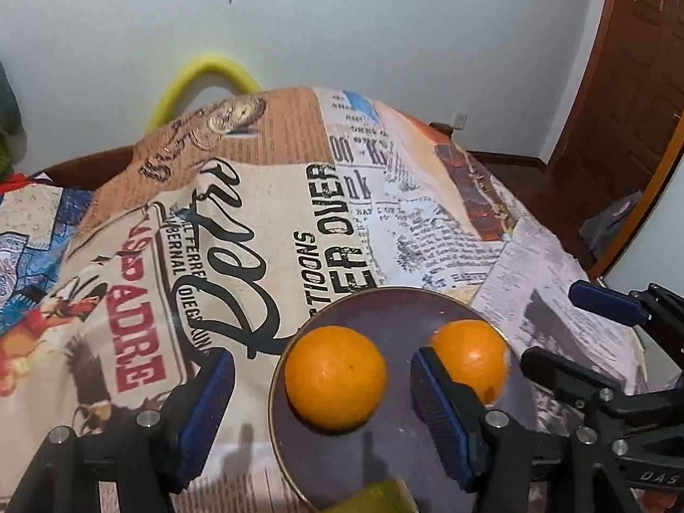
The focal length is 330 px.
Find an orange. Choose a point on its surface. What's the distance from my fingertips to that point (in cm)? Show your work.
Where the fingertips would meet: at (323, 355), depth ≈ 13.1 cm
Orange: at (333, 367), depth ≈ 17.9 cm
Forward = object depth - fingertip depth = 17.9 - 13.1 = 4.8 cm
Right of the fingertips ≈ 0.6 cm
Down from the fingertips ≈ 2.0 cm
Straight-line distance = sqrt(forward^2 + right^2 + down^2) = sqrt(4.8^2 + 0.6^2 + 2.0^2) = 5.2 cm
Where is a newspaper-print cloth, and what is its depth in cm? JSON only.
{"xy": [259, 209], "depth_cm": 36.2}
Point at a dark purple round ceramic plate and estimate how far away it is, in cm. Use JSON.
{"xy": [328, 468], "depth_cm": 17.4}
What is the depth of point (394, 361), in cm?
23.0
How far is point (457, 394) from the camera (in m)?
0.085
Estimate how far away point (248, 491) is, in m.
0.161
